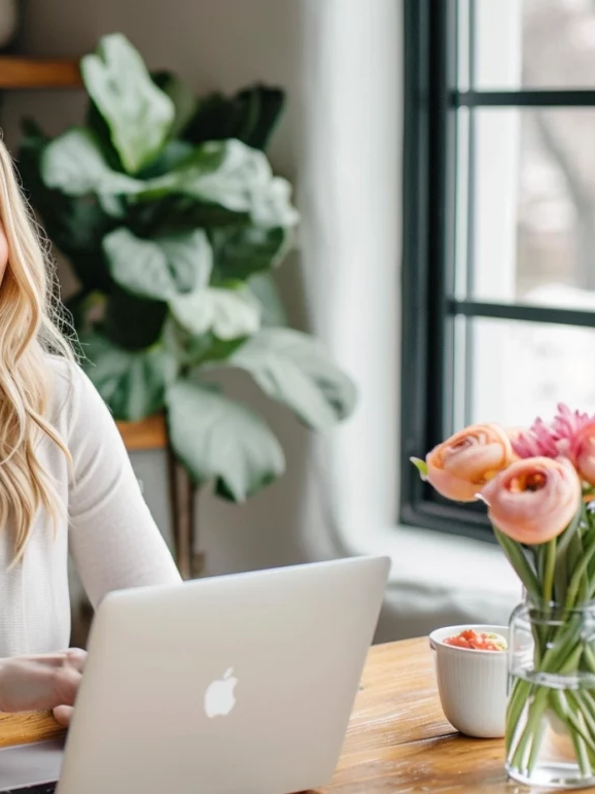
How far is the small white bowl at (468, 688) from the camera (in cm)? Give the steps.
Endpoints: (469, 625), (469, 737)
True size ≈ 12.2 cm
Size in the image = 737 - 625 = 112 px
Focal length ≈ 1470 px
Distance = focal length * true size / size in the image = 1470 * 12.2 / 112 = 160.1 cm
